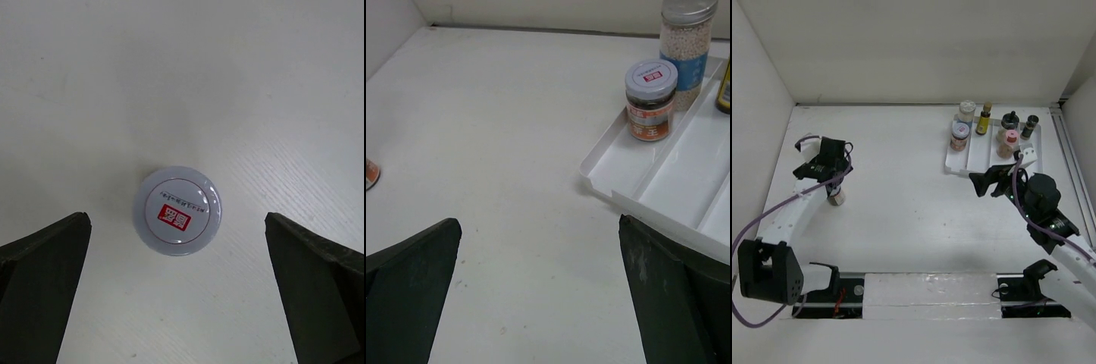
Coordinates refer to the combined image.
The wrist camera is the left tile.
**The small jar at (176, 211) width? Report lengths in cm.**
5.9 cm

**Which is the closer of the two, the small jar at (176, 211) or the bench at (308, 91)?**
the small jar

